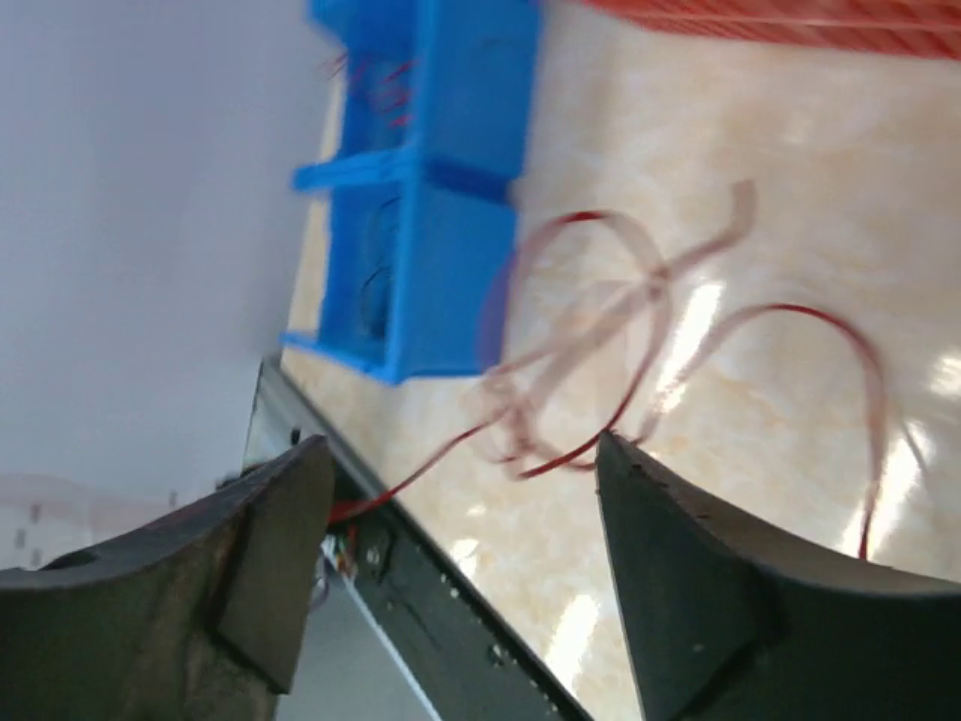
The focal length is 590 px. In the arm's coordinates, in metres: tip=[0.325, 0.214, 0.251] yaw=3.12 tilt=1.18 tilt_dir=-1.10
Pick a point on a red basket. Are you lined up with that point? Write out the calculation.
Red basket: at (922, 29)
Where the gripper would land if lowered straight down: (808, 429)
Offset right in the picture ≈ 0.069 m
Offset up in the picture ≈ 0.154 m
Picture right, in the arm's axes = (cos(yaw), sin(yaw)) = (cos(3.12), sin(3.12)) = (-1.000, 0.022)
Picture up, in the arm's axes = (-sin(yaw), cos(yaw)) = (-0.022, -1.000)
Move = offset right × picture right + offset up × picture up = 0.069 × (-1.000, 0.022) + 0.154 × (-0.022, -1.000) = (-0.072, -0.152) m
New position = tip + move = (0.325, 0.214) + (-0.072, -0.152) = (0.253, 0.062) m
Distance to move = √((-0.072)² + (-0.152)²) = 0.168 m
Lined up (within 0.02 m)? 0.168 ≥ 0.02, so no
